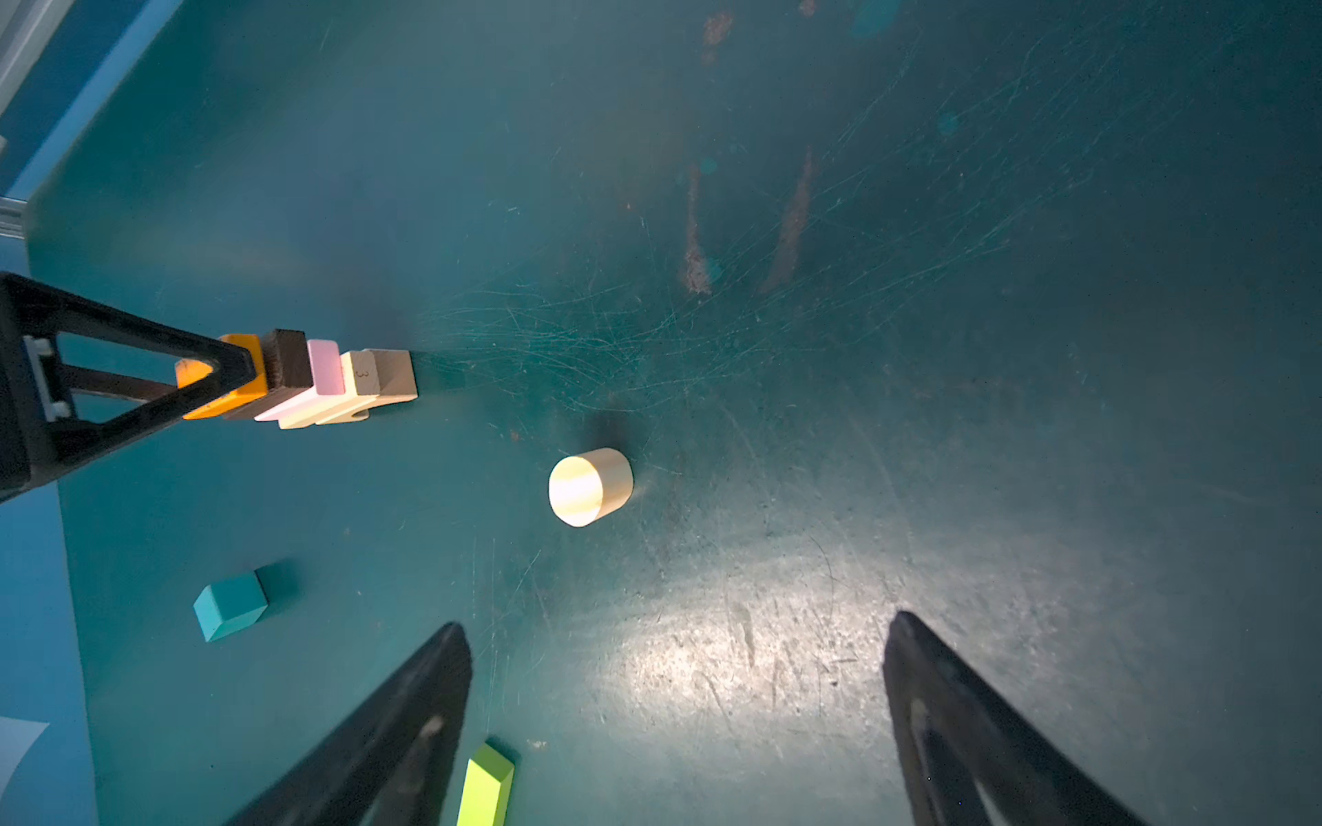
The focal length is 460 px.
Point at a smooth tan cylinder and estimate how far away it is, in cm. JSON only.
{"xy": [594, 477], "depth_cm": 21.1}
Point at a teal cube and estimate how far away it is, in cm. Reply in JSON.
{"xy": [231, 604], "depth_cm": 34.8}
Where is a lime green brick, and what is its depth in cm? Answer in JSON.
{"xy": [489, 778], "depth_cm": 26.2}
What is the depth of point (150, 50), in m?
0.43
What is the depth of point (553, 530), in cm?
25.7
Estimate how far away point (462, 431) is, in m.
0.28
